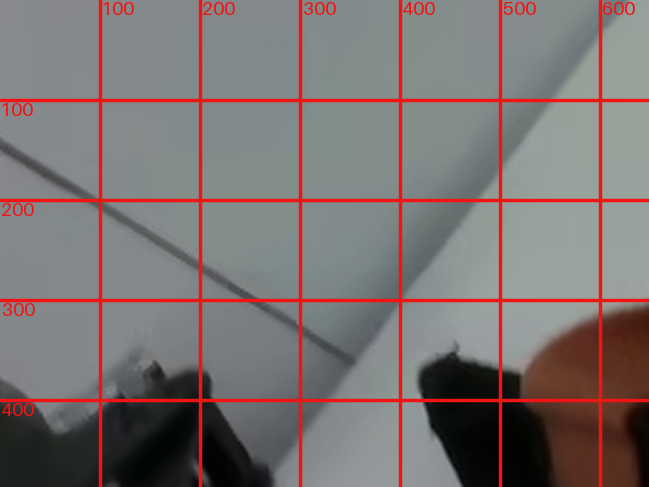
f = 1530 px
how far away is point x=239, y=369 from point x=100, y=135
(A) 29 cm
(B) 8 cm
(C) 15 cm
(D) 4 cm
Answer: C
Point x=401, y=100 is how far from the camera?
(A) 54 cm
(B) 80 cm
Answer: B
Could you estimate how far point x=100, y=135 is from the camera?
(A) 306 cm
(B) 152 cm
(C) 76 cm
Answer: C
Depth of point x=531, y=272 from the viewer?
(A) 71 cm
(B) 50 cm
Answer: A
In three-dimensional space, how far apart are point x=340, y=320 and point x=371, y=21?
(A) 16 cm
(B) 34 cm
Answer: A
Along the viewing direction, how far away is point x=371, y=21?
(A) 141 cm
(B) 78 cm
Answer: B
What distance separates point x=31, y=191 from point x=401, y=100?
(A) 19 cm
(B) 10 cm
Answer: A
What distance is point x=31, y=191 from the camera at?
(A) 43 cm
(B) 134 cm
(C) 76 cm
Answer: C
